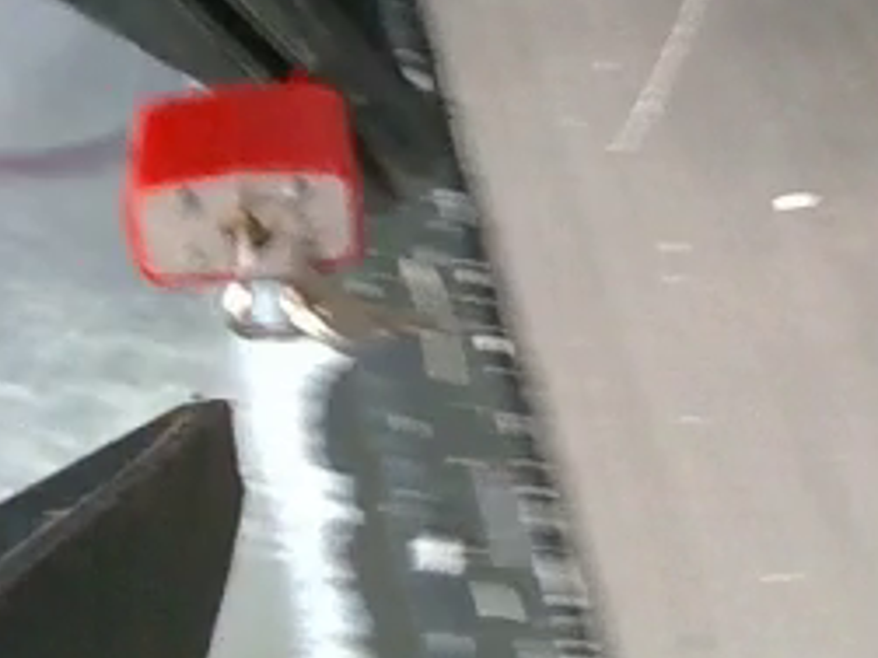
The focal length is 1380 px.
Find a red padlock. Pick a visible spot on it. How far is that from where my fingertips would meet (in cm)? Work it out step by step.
Where the fingertips would meet: at (604, 439), depth ≈ 14.9 cm
Red padlock: at (243, 190), depth ≈ 19.9 cm
Ahead = object depth - fingertip depth = 19.9 - 14.9 = 5.0 cm
Right of the fingertips ≈ -5.3 cm
Down from the fingertips ≈ -3.0 cm
Total distance = sqrt(ahead^2 + right^2 + down^2) = sqrt(5.0^2 + (-5.3)^2 + (-3.0)^2) = 7.9 cm
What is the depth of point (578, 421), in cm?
44.9
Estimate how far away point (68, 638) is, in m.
0.10
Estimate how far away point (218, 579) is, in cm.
14.3
